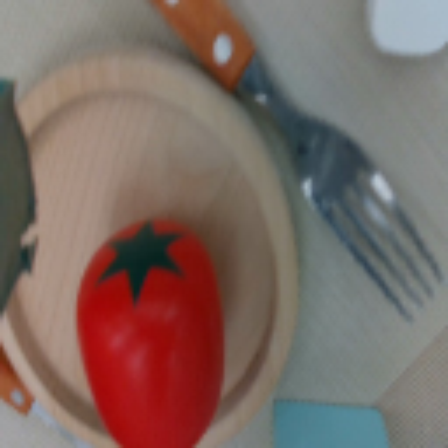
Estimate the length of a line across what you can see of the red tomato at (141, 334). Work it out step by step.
True size ≈ 4.9 cm
Edge pixels: (78, 334), (222, 334)
Size in pixels = 222 - 78 = 144 px
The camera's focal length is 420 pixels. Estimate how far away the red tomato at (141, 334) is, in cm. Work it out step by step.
Depth = focal length * true size / size in pixels = 420 * 4.9 / 144 = 14.3 cm
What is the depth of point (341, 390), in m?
0.203
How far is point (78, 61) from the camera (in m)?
0.149
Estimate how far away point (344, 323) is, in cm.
19.3
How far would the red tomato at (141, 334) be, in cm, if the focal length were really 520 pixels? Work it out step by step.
Depth = focal length * true size / size in pixels = 520 * 4.9 / 144 = 17.7 cm
